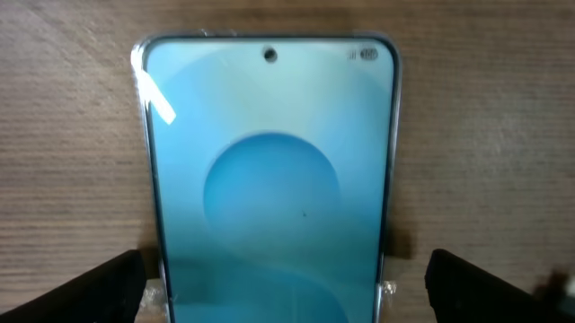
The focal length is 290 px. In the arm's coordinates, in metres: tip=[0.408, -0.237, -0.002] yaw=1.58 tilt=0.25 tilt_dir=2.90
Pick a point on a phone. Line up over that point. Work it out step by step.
Phone: pixel (287, 301)
Spot straight below the gripper: (285, 264)
Gap right in the image ≈ 0.001 m
Gap up in the image ≈ -0.013 m
Image right, in the arm's axes = (cos(yaw), sin(yaw)) = (cos(1.58), sin(1.58)) = (-0.009, 1.000)
Image up, in the arm's axes = (-sin(yaw), cos(yaw)) = (-1.000, -0.009)
Move = gap right × image right + gap up × image up = 0.001 × (-0.009, 1.000) + (-0.013) × (-1.000, -0.009) = (0.013, 0.001) m
Target = tip + move = (0.408, -0.237) + (0.013, 0.001) = (0.421, -0.236) m
Length of the move = √(0.013² + 0.001²) = 0.013 m
Already lined up (within 0.02 m)? 0.013 < 0.02, so yes
